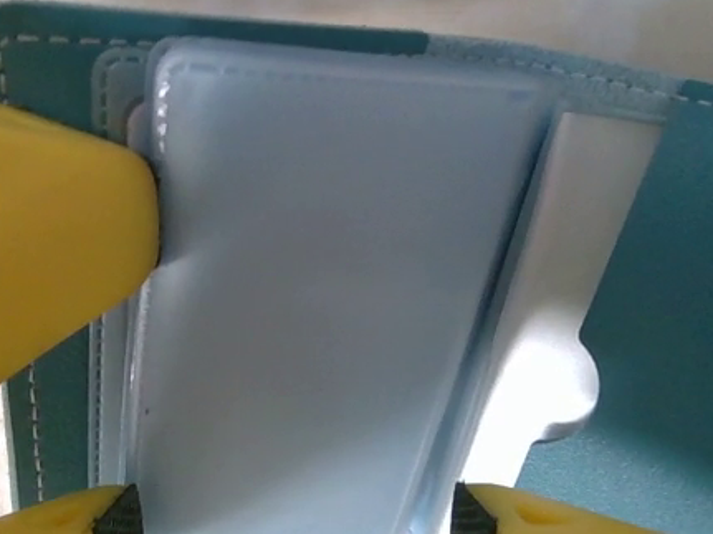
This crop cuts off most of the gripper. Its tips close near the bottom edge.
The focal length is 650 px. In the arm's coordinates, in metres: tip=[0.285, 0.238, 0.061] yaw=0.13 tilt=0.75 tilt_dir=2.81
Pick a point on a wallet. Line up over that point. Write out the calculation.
Wallet: at (460, 258)
Spot straight below the gripper: (380, 463)
Offset right in the image ≈ 0.012 m
Offset up in the image ≈ 0.036 m
Image right, in the arm's axes = (cos(yaw), sin(yaw)) = (cos(0.13), sin(0.13)) = (0.992, 0.130)
Image up, in the arm's axes = (-sin(yaw), cos(yaw)) = (-0.130, 0.992)
Move = offset right * image right + offset up * image up = 0.012 * (0.992, 0.130) + 0.036 * (-0.130, 0.992) = (0.007, 0.037) m
Target = tip + move = (0.285, 0.238) + (0.007, 0.037) = (0.292, 0.275) m
Distance to move = sqrt(0.007^2 + 0.037^2) = 0.038 m
Lined up to begin with (within 0.02 m)? 0.038 >= 0.02, so no
